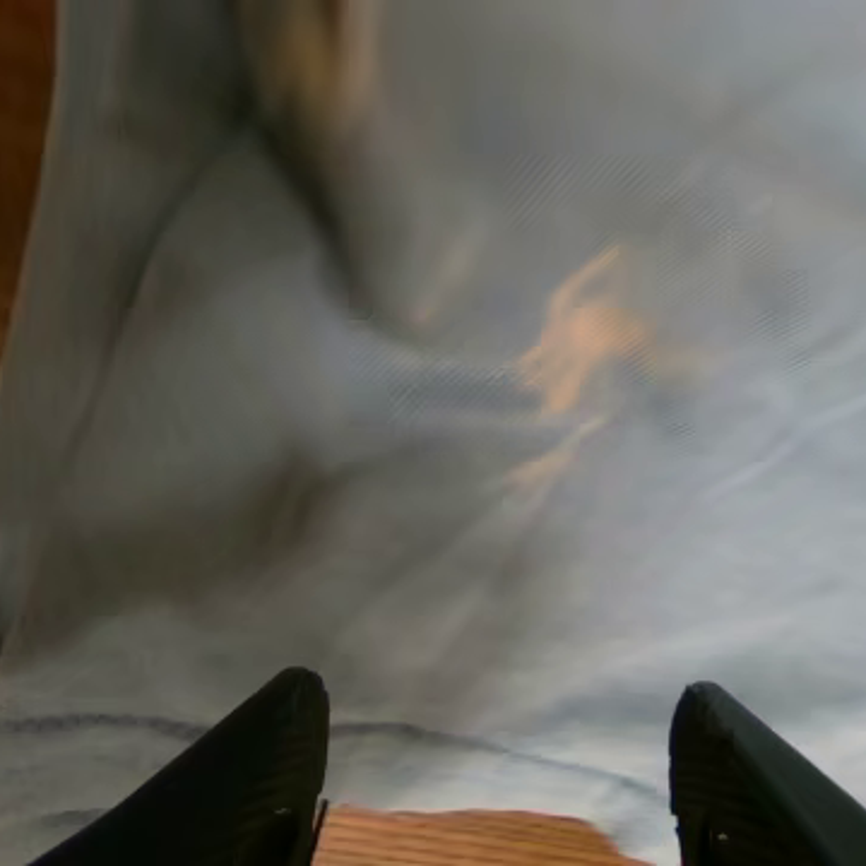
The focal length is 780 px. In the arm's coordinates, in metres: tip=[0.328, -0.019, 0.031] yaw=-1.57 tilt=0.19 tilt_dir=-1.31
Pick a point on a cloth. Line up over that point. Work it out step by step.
Cloth: at (629, 347)
Going straight down, the gripper lands at: (456, 540)
Error right in the picture ≈ 0.028 m
Error up in the picture ≈ 0.033 m
Picture right, in the arm's axes = (cos(yaw), sin(yaw)) = (cos(-1.57), sin(-1.57)) = (0.001, -1.000)
Picture up, in the arm's axes = (-sin(yaw), cos(yaw)) = (1.000, 0.001)
Move = error right * picture right + error up * picture up = 0.028 * (0.001, -1.000) + 0.033 * (1.000, 0.001) = (0.033, -0.028) m
Target = tip + move = (0.328, -0.019) + (0.033, -0.028) = (0.361, -0.047) m
Length of the move = sqrt(0.033^2 + (-0.028)^2) = 0.043 m
Lined up to begin with (within 0.02 m)? 0.043 >= 0.02, so no
